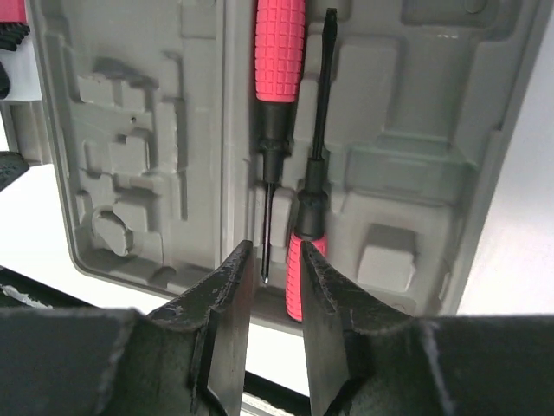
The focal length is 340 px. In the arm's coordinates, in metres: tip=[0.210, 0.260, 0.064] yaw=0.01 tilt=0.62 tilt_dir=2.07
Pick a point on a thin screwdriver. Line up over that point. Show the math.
Thin screwdriver: at (312, 197)
Going straight down, the gripper lands at: (296, 217)
Gap right in the picture ≈ 0.008 m
Gap up in the picture ≈ 0.013 m
Picture right, in the arm's axes = (cos(yaw), sin(yaw)) = (cos(0.01), sin(0.01)) = (1.000, 0.010)
Picture up, in the arm's axes = (-sin(yaw), cos(yaw)) = (-0.010, 1.000)
Move = gap right × picture right + gap up × picture up = 0.008 × (1.000, 0.010) + 0.013 × (-0.010, 1.000) = (0.008, 0.013) m
New position = tip + move = (0.210, 0.260) + (0.008, 0.013) = (0.218, 0.273) m
Length of the move = √(0.008² + 0.013²) = 0.015 m
Lined up already (within 0.02 m)? 0.015 < 0.02, so yes
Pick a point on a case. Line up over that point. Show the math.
Case: at (143, 120)
Going straight down, the gripper lands at: (296, 217)
Gap right in the picture ≈ -0.101 m
Gap up in the picture ≈ 0.046 m
Picture right, in the arm's axes = (cos(yaw), sin(yaw)) = (cos(0.01), sin(0.01)) = (1.000, 0.010)
Picture up, in the arm's axes = (-sin(yaw), cos(yaw)) = (-0.010, 1.000)
Move = gap right × picture right + gap up × picture up = -0.101 × (1.000, 0.010) + 0.046 × (-0.010, 1.000) = (-0.101, 0.045) m
New position = tip + move = (0.210, 0.260) + (-0.101, 0.045) = (0.109, 0.305) m
Length of the move = √((-0.101)² + 0.045²) = 0.111 m
Lined up already (within 0.02 m)? 0.111 ≥ 0.02, so no
